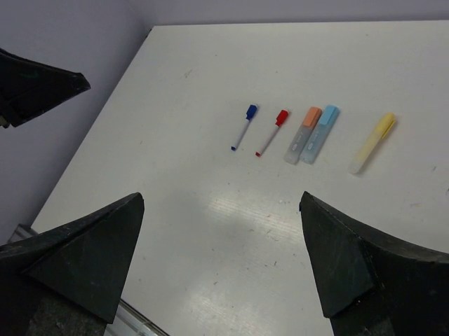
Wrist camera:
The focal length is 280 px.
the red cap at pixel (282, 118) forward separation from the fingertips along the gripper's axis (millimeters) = 338
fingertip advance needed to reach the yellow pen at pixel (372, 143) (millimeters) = 234
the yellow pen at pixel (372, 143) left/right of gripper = right
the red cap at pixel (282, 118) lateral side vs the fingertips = right
